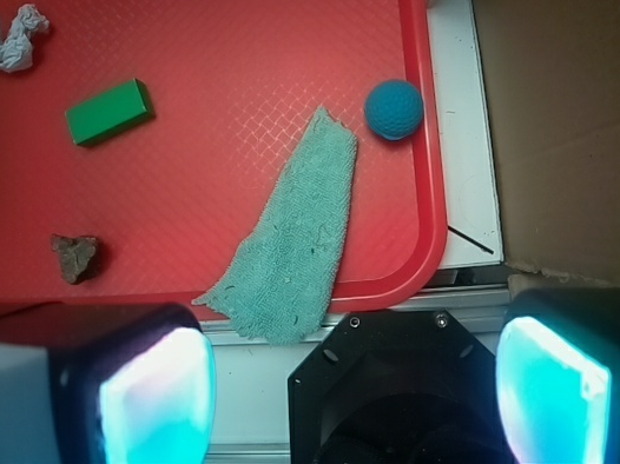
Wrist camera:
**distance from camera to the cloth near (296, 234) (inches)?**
11.1 in

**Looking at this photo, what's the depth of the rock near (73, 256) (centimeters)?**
27.3 cm

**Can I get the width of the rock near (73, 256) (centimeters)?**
2.6 cm

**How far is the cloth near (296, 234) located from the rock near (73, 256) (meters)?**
0.164 m

